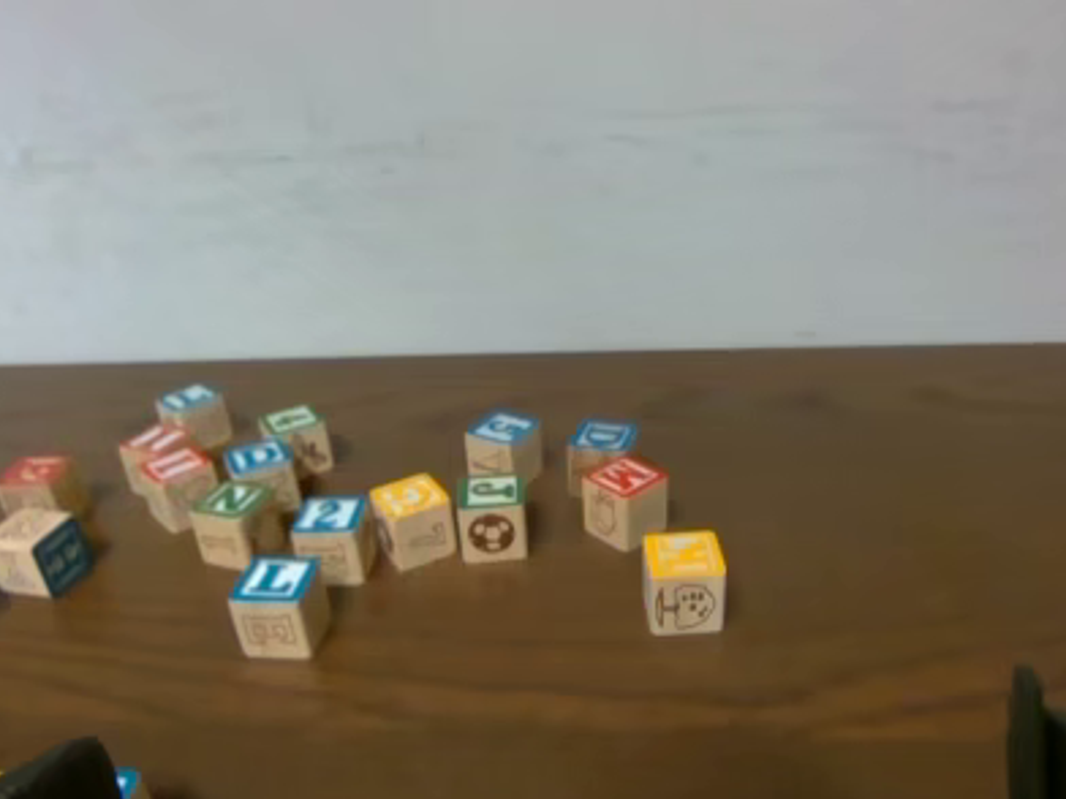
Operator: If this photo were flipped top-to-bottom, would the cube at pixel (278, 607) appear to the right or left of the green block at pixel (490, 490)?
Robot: left
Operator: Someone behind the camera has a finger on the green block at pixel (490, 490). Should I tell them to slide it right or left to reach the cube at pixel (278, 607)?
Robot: left
